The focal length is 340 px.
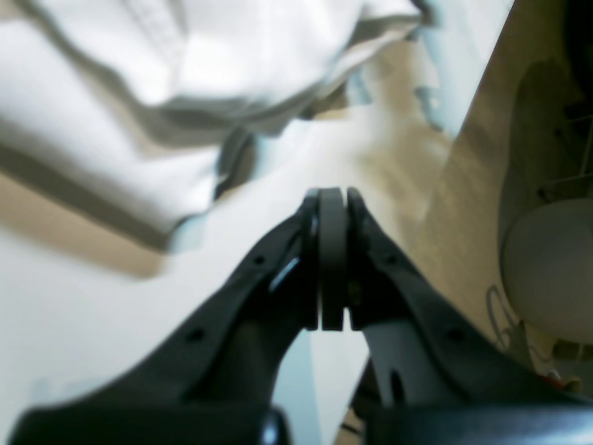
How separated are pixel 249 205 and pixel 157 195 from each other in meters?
0.041

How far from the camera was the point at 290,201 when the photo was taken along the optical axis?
0.511 feet

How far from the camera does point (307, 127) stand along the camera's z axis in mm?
166

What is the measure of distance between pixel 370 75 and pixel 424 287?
149mm

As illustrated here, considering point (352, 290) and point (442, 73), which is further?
point (442, 73)

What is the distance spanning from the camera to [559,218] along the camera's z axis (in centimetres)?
126.9

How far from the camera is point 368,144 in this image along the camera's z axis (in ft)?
0.590

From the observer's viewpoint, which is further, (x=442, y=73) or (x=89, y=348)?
(x=442, y=73)

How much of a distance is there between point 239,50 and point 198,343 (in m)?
0.090

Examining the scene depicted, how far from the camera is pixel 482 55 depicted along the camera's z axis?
0.237 metres

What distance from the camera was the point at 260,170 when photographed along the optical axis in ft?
0.500

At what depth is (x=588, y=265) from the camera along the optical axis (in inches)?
44.62

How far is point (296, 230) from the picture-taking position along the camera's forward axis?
0.098m

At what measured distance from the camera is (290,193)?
0.514 feet

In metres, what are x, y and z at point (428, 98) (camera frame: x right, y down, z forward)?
(0.084, -0.078, 0.205)

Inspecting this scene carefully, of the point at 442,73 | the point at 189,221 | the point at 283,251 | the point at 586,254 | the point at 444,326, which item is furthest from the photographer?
the point at 586,254

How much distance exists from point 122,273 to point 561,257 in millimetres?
1545

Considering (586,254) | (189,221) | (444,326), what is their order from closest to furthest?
(444,326), (189,221), (586,254)

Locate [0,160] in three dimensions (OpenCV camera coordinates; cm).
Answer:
(-9.5, -2.0, 11.7)

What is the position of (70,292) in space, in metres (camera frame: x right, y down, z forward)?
(-0.075, 0.023, 0.119)

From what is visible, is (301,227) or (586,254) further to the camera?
(586,254)

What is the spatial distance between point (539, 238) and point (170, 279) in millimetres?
1574
